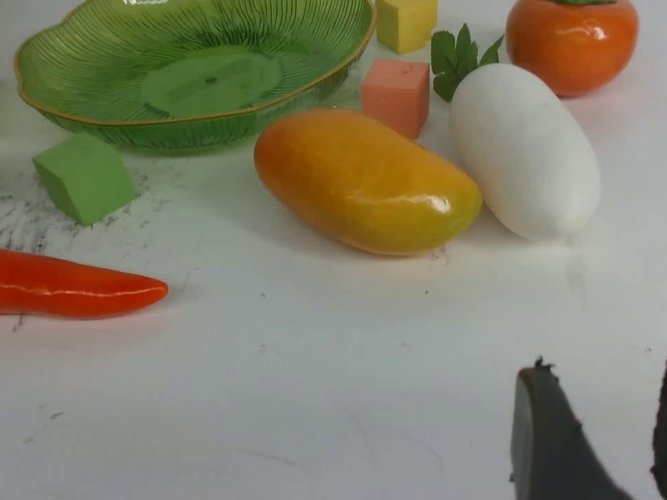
For the mango near <365, 180>, the width is 60 mm.
Measured end to end, the mango near <365, 180> is approximately 112 mm.
The camera sees the mango near <365, 180> at a depth of 288 mm.
